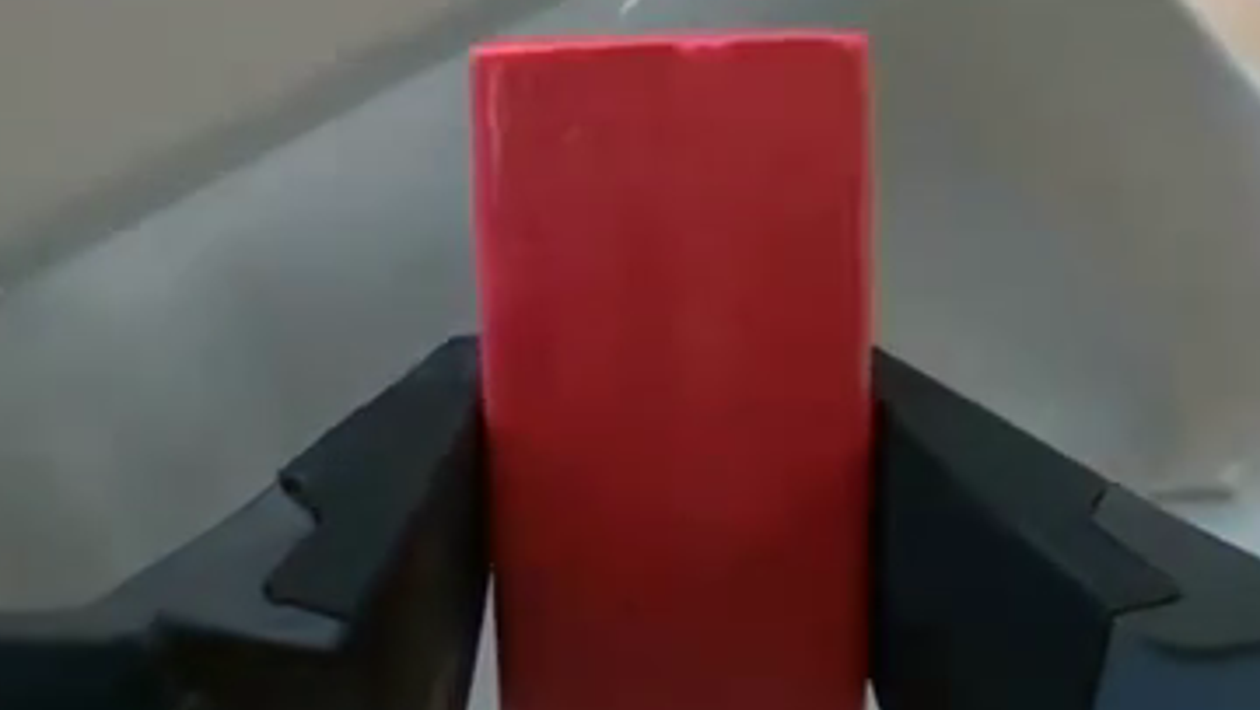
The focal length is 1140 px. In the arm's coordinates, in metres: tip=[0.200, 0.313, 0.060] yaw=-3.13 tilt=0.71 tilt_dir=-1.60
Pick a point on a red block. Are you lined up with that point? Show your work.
Red block: at (670, 365)
Going straight down, the gripper lands at: (672, 396)
Gap right in the picture ≈ -0.003 m
Gap up in the picture ≈ -0.002 m
Picture right, in the arm's axes = (cos(yaw), sin(yaw)) = (cos(-3.13), sin(-3.13)) = (-1.000, -0.012)
Picture up, in the arm's axes = (-sin(yaw), cos(yaw)) = (0.012, -1.000)
Move = gap right × picture right + gap up × picture up = -0.003 × (-1.000, -0.012) + (-0.002) × (0.012, -1.000) = (0.003, 0.002) m
Target = tip + move = (0.200, 0.313) + (0.003, 0.002) = (0.203, 0.315) m
Distance to move = √(0.003² + 0.002²) = 0.004 m
Lined up (within 0.02 m)? 0.004 < 0.02, so yes
